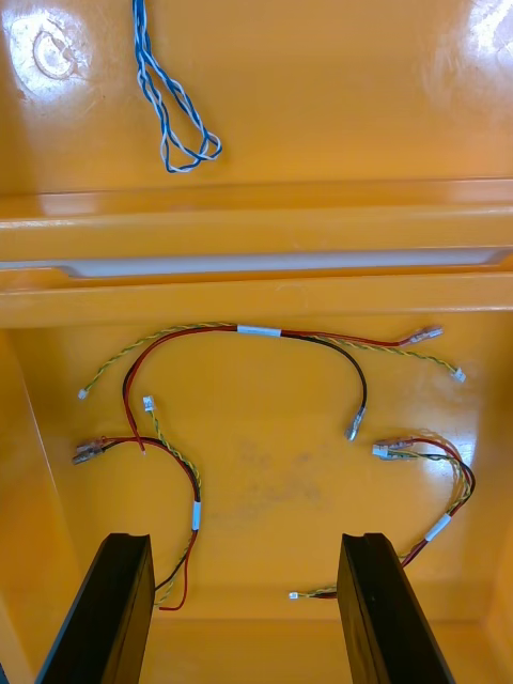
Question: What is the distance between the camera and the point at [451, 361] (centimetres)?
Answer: 23.0 cm, roughly.

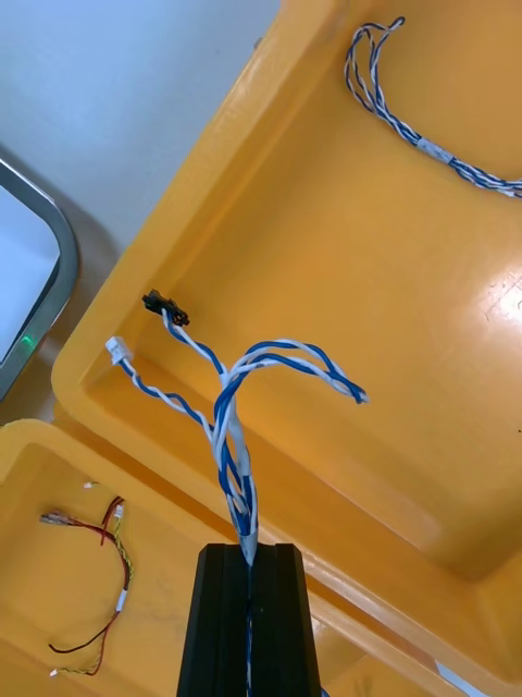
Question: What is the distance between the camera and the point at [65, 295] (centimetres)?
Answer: 23.7 cm, roughly.

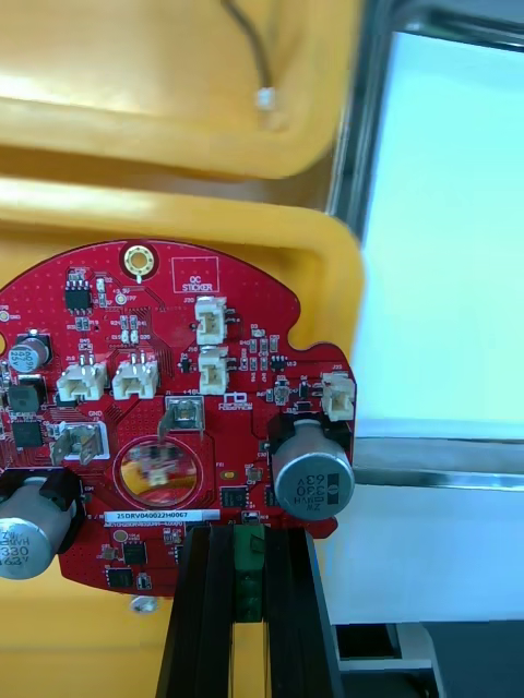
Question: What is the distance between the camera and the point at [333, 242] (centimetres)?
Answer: 16.2 cm, roughly.

